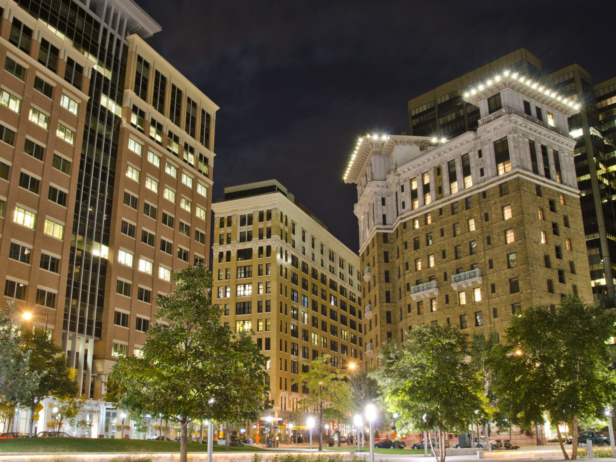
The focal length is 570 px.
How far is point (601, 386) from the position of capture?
37.3 m

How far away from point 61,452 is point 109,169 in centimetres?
5058

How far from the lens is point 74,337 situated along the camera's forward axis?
66.4 meters

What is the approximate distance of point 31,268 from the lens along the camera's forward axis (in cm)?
6173

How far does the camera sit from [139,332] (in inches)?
2984

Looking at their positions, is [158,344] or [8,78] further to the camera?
[8,78]

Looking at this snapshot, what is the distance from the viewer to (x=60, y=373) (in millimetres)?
50838

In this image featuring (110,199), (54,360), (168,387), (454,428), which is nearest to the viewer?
(168,387)

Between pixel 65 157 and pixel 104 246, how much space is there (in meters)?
12.5

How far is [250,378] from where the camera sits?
158 feet

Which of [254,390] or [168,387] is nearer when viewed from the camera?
[168,387]

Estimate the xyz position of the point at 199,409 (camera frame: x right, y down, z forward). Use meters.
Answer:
(-6.00, 9.88, 31.32)

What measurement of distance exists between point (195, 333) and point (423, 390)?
15.0 metres

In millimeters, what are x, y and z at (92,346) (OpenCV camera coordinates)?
(-26473, 14196, 69275)

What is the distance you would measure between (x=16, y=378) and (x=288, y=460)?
2154 cm

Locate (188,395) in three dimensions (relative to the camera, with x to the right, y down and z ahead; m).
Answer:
(-6.54, 8.98, 30.92)

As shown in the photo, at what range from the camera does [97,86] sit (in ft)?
255

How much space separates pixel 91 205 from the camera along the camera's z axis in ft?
240

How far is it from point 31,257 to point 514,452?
51.7m

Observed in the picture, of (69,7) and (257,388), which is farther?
(69,7)

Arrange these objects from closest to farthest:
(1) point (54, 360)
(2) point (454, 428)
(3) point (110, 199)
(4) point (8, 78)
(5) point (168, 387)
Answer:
1. (5) point (168, 387)
2. (2) point (454, 428)
3. (1) point (54, 360)
4. (4) point (8, 78)
5. (3) point (110, 199)

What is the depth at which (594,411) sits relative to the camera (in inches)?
1453

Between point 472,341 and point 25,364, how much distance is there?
54.1m
